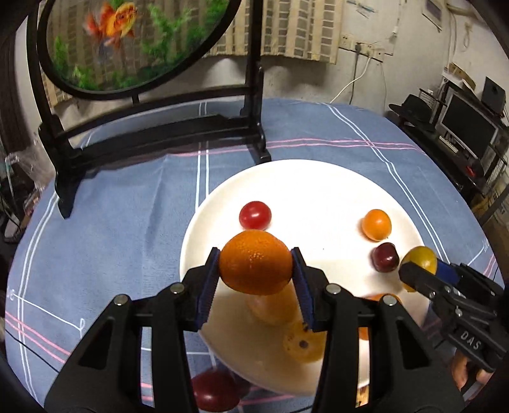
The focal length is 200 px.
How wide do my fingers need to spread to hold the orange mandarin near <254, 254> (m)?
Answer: 0.041 meters
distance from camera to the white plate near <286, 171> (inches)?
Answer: 9.3 inches
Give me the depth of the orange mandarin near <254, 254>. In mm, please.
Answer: 99 millimeters
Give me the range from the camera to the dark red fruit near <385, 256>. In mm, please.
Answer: 160 millimeters
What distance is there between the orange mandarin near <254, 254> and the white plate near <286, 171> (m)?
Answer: 0.157 meters
